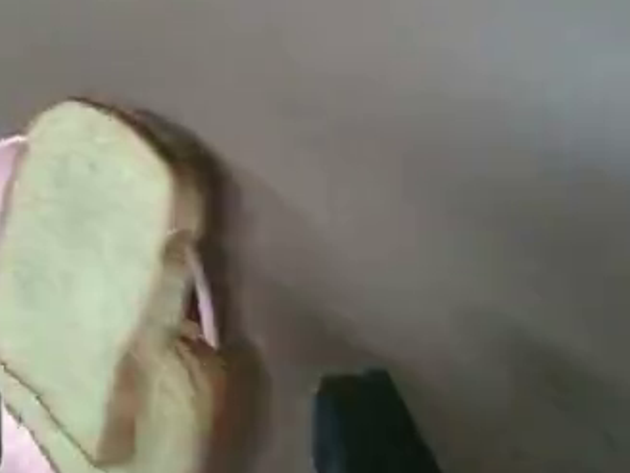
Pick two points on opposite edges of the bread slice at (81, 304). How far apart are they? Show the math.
Physical span ≈ 14.2 cm
Opposite edges: (52, 416), (130, 118)
Span in the image = √((130 − 52)² + (416 − 118)²) = 308 px
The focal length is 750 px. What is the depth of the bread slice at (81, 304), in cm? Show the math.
Depth = focal length × physical span ÷ span in the image = 750 × 14.2 ÷ 308 = 34.6 cm
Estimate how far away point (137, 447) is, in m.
0.32
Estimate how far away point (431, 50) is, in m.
0.30
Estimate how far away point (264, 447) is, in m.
0.34
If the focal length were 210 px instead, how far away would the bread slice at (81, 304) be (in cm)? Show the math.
Depth = focal length × physical span ÷ span in the image = 210 × 14.2 ÷ 308 = 9.7 cm
